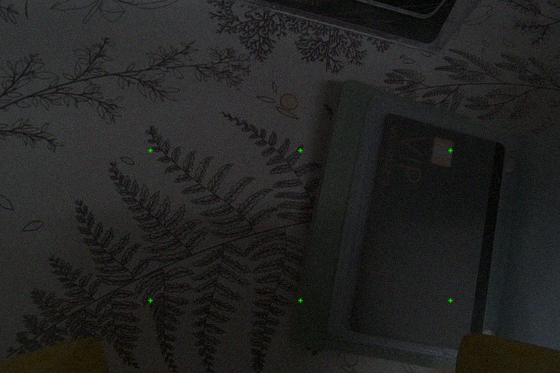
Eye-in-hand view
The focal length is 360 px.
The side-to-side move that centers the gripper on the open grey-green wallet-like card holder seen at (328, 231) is 18mm right.
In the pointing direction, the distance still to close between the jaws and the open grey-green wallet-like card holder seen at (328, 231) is 54mm.
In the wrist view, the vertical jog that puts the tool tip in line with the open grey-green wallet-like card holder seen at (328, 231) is 8mm up.
